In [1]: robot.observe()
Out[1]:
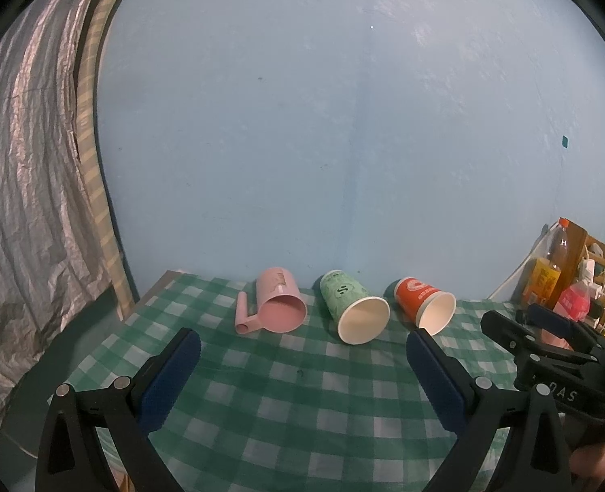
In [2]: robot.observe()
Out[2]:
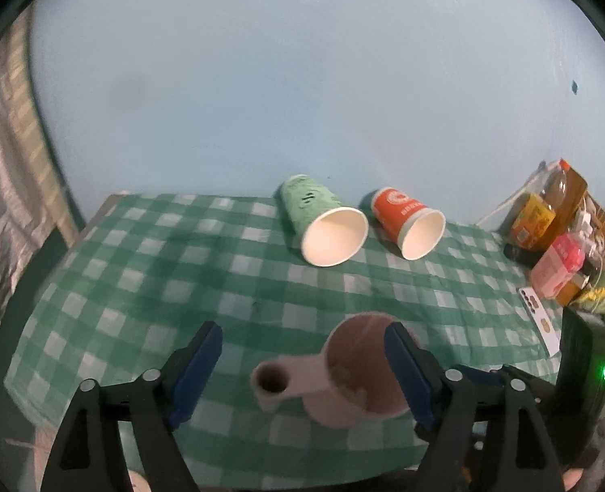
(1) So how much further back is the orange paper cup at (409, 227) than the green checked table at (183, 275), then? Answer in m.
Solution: 0.05
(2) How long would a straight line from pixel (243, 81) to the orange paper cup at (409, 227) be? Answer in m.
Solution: 0.29
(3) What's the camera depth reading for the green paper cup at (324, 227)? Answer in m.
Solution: 0.30
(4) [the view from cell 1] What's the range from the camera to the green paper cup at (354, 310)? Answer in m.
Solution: 0.34
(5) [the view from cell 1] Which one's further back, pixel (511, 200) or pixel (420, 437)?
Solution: pixel (511, 200)
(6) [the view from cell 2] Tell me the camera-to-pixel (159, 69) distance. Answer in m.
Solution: 0.23
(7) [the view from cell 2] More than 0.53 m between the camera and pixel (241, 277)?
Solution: no
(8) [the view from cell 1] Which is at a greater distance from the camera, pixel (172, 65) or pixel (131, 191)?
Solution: pixel (131, 191)
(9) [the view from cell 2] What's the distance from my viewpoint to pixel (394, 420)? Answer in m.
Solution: 0.18
